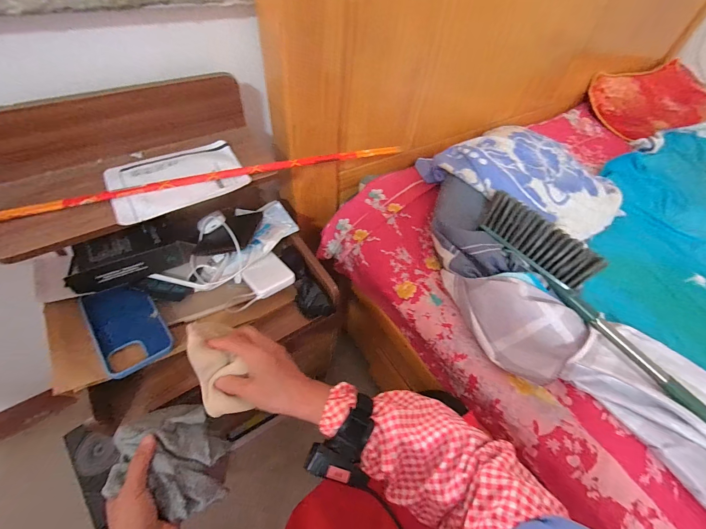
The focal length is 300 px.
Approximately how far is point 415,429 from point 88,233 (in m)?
0.440

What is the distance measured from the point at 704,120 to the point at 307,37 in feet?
4.867

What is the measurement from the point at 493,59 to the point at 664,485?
822 mm

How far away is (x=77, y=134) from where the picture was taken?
0.397 metres

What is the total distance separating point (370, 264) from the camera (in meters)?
0.575

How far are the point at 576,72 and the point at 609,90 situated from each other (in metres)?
0.203

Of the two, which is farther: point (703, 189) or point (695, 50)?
point (695, 50)

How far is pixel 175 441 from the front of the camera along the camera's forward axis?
14.52 inches

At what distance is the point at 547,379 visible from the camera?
0.418 m

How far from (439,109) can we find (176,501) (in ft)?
2.667

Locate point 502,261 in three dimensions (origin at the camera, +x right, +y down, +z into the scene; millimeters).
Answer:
(255, -5, 517)

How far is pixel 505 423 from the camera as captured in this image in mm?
442

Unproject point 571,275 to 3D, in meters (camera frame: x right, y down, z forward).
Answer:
(0.363, 0.019, 0.503)

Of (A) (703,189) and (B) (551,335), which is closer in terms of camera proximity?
(B) (551,335)

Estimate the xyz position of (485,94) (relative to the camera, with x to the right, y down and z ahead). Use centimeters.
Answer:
(33.4, -42.8, 76.3)

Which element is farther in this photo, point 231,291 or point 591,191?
point 591,191

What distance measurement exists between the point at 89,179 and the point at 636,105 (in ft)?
4.905

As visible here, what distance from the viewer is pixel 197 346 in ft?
1.224

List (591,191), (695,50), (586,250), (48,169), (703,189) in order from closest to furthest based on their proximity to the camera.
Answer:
1. (48,169)
2. (586,250)
3. (591,191)
4. (703,189)
5. (695,50)

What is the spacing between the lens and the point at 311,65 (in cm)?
45.1

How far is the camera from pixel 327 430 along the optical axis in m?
0.339

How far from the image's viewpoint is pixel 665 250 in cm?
68.4

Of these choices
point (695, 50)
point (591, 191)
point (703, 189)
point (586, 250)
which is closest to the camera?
point (586, 250)
